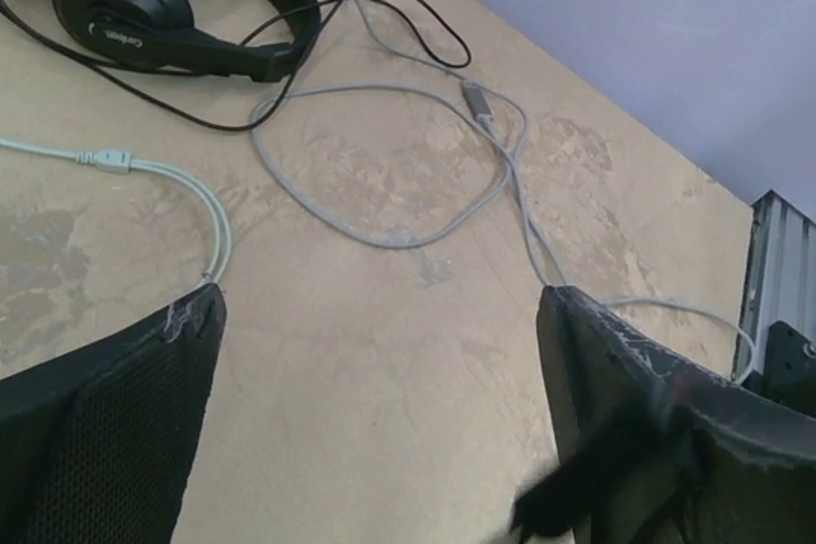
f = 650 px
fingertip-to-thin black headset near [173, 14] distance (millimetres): 336
